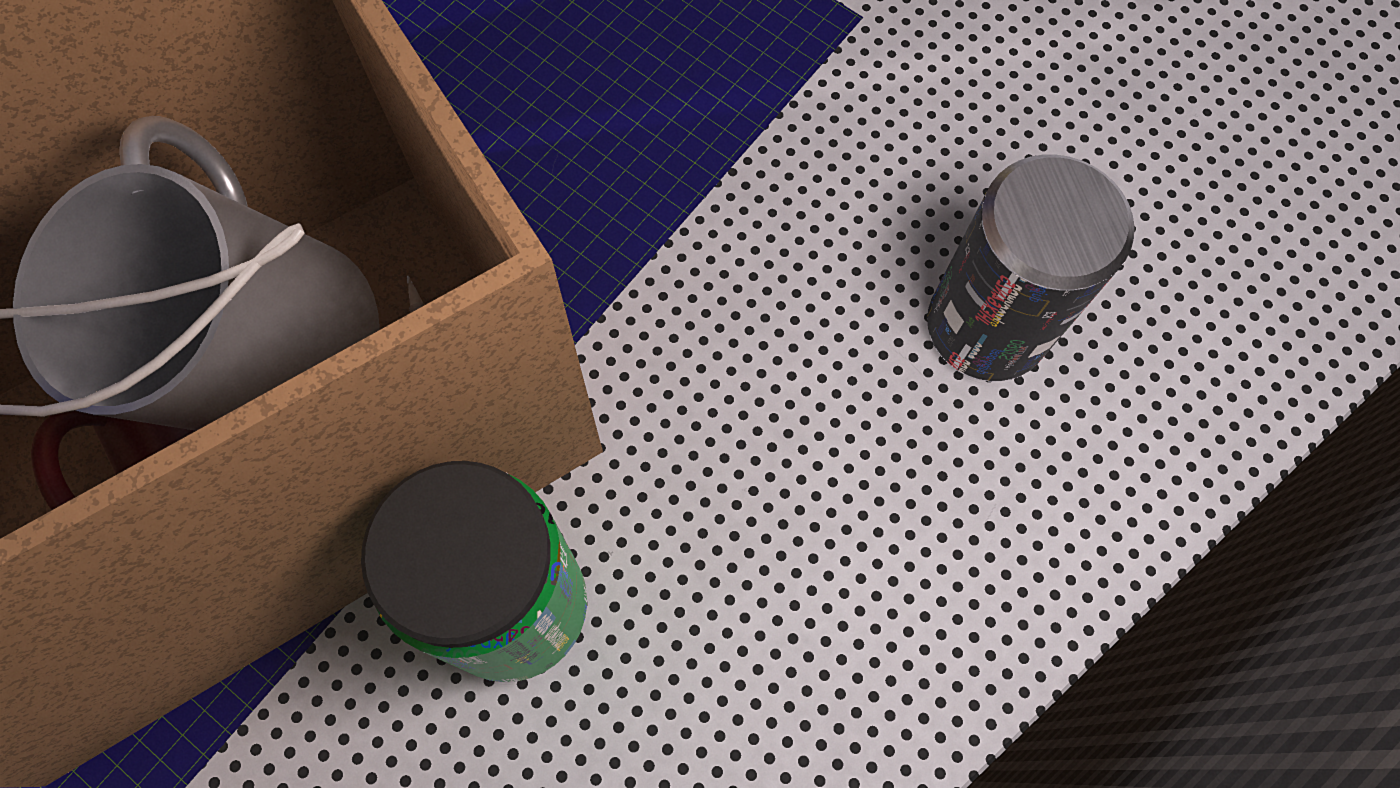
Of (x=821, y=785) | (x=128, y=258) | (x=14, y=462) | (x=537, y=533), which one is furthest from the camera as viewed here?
(x=14, y=462)

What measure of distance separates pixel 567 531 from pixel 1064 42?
0.409 meters

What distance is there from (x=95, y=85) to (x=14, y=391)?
0.685 feet

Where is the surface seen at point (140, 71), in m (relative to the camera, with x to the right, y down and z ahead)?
(-0.228, -0.131, 0.437)

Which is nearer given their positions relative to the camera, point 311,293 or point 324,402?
point 324,402

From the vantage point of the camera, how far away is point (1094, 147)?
61.6cm

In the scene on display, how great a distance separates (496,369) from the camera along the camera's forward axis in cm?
39.2

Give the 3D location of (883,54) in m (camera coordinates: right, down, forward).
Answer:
(0.108, -0.201, 0.635)

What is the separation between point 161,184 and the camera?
0.396 meters

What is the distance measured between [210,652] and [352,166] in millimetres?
252

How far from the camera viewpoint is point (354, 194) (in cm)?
58.3

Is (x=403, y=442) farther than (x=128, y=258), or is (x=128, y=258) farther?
(x=128, y=258)

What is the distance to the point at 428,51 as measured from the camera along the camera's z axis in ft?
2.075

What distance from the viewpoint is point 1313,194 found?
60.7 cm

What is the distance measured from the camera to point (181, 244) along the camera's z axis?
0.444m

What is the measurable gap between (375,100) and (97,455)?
0.752 ft

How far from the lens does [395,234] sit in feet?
1.933
